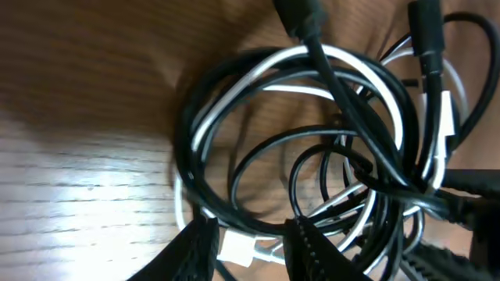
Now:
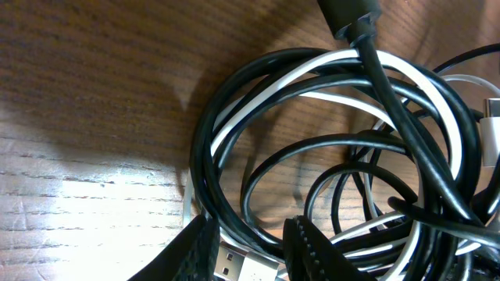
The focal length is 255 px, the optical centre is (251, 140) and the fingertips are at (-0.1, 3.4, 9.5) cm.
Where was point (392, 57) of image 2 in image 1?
[336, 49]
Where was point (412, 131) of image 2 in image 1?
[354, 115]
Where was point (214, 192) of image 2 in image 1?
[201, 186]
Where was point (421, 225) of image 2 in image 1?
[375, 192]
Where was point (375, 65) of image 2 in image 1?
[321, 59]
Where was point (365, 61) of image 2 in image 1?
[313, 56]
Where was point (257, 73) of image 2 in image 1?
[227, 72]
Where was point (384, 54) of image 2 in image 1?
[330, 47]
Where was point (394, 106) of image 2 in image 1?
[338, 94]
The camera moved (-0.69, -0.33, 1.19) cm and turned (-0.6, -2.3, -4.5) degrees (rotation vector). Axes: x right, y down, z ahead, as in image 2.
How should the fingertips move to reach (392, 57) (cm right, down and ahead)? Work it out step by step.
Match in image 1: (336, 49)
Lens distortion: small
Corrected for the turn = (336, 49) rotated by (0.6, 2.3, 4.5) degrees = (355, 52)
Shift in x = 355 - 392 = -37 px
Pixels from centre = 355 - 251 = 104 px
Depth = (focal length * move right - pixels from centre * move ahead) / shift = (255 * (-0.69) - 104 * 1.19) / (-37) = (-175.95 - 123.76) / (-37) = -299.71 / (-37) = 8.1 cm
Right of the camera = (x - centre x) * depth / focal length = (392 - 251) * 8.1 / 255 = 4.5 cm
Down from the camera = (y - centre y) * depth / focal length = (57 - 140) * 8.1 / 255 = -2.6 cm
From the fingertips = (right, down, depth) - fingertips = (4.5, -2.6, 8.1) - (-0.1, 3.4, 9.5) = (4.6, -6.0, -1.4) cm
Would the fingertips close on that exact spot? no
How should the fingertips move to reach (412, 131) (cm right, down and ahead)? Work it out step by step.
Match in image 1: (354, 115)
Lens distortion: small
Corrected for the turn = (354, 115) rotated by (0.6, 2.3, 4.5) degrees = (368, 121)
Shift in x = 368 - 412 = -44 px
Pixels from centre = 368 - 251 = 117 px
Depth = (focal length * move right - pixels from centre * move ahead) / shift = (255 * (-0.69) - 117 * 1.19) / (-44) = (-175.95 - 139.23) / (-44) = -315.18 / (-44) = 7.2 cm
Right of the camera = (x - centre x) * depth / focal length = (412 - 251) * 7.2 / 255 = 4.5 cm
Down from the camera = (y - centre y) * depth / focal length = (131 - 140) * 7.2 / 255 = -0.3 cm
From the fingertips = (right, down, depth) - fingertips = (4.5, -0.3, 7.2) - (-0.1, 3.4, 9.5) = (4.6, -3.7, -2.3) cm
Would the fingertips close on that exact spot? no
